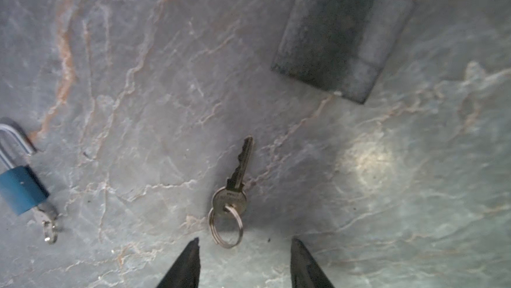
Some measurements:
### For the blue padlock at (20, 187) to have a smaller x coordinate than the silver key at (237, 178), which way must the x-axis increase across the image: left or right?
right

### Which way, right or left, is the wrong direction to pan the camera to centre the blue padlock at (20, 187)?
right

